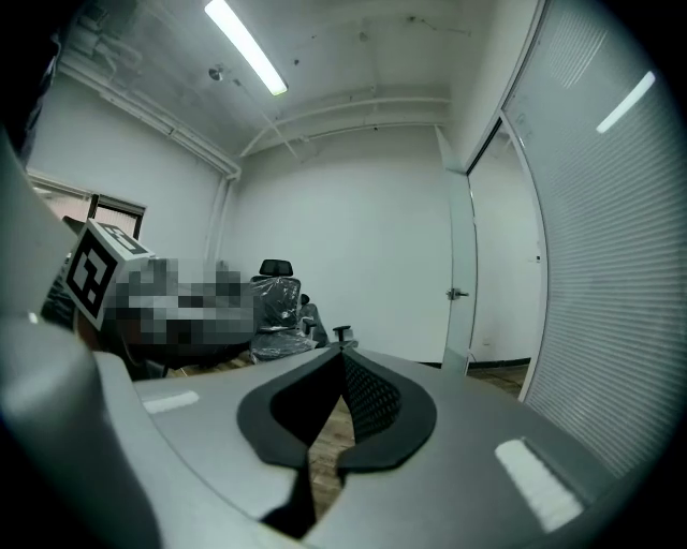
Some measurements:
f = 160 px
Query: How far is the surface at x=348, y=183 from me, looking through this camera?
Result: I'd estimate 193 cm.
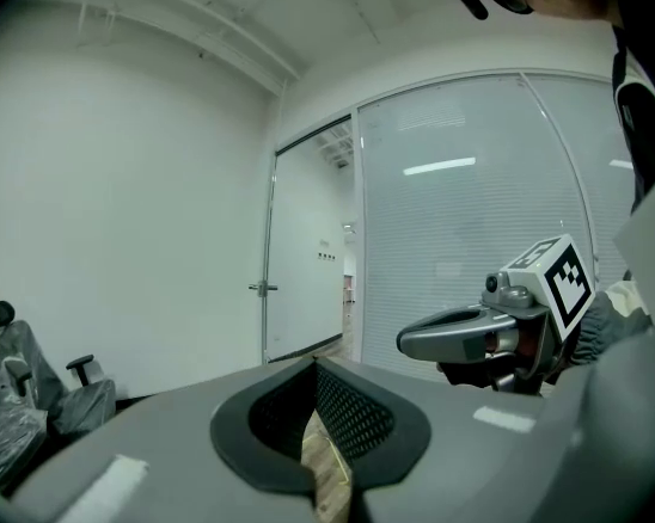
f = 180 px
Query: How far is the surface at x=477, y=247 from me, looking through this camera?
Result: I'd estimate 70 cm.
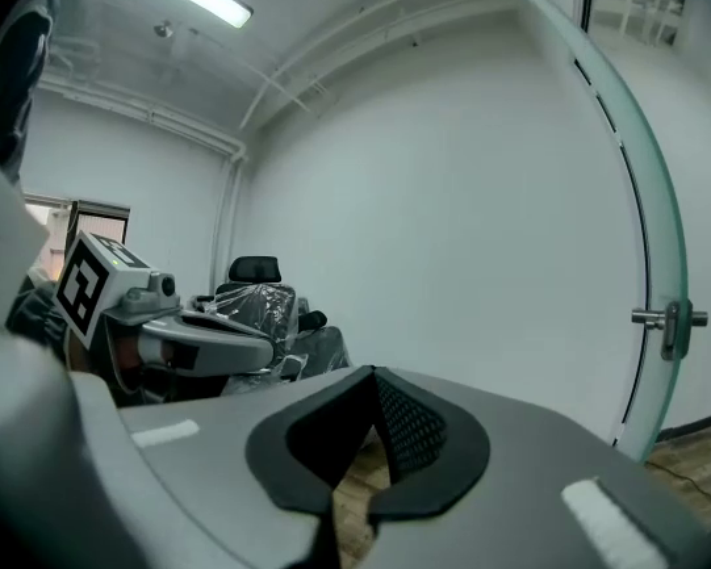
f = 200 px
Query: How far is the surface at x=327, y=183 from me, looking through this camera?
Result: I'd estimate 156 cm.
